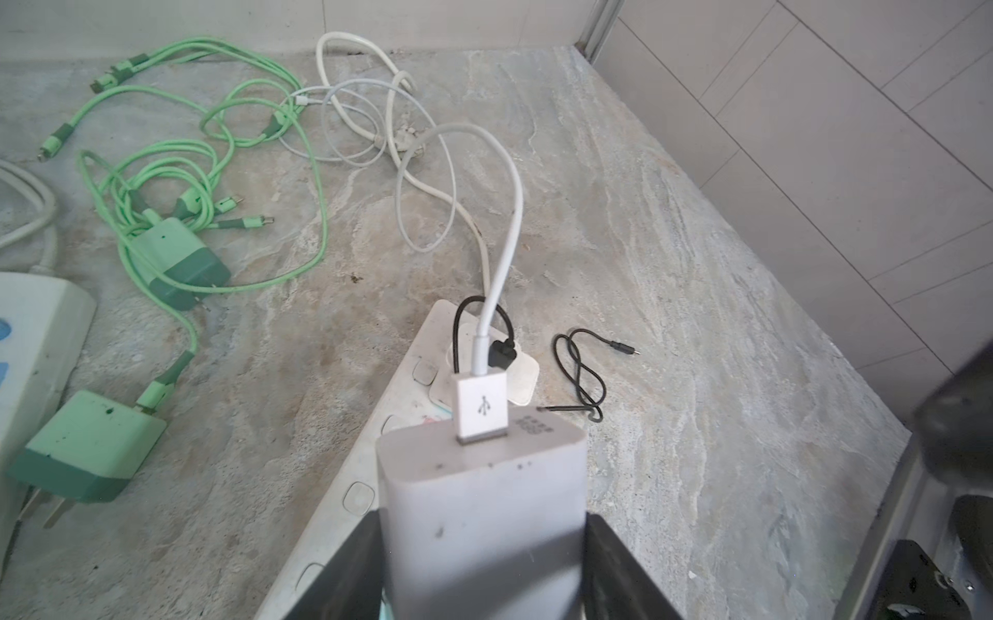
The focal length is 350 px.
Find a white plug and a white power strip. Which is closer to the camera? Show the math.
White plug: pixel (481, 392), depth ≈ 8.0 cm
White power strip: pixel (405, 407), depth ≈ 22.7 cm
Comparison: 8.0 < 22.7
Answer: white plug
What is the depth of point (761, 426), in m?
0.35
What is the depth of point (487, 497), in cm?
7.2
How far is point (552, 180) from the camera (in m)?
0.42
